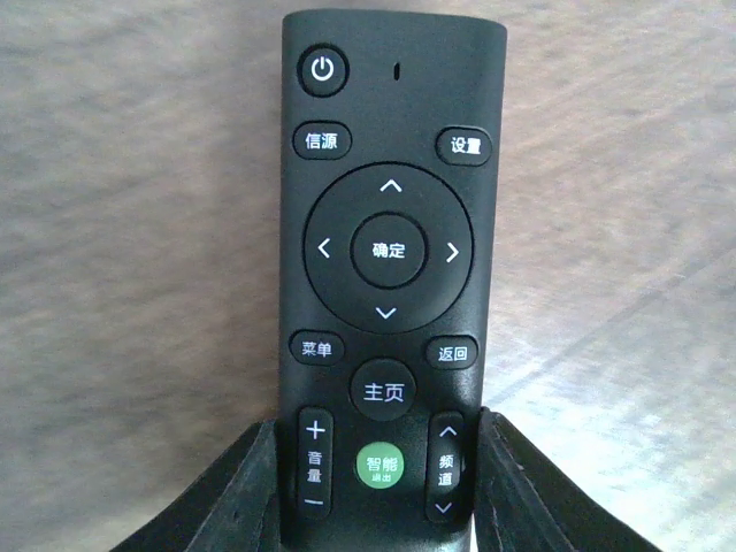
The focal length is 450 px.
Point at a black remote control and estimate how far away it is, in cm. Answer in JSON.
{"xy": [392, 121], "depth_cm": 7.6}
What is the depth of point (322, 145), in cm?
7.6
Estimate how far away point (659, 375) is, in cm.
13.0
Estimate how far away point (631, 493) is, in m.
0.132
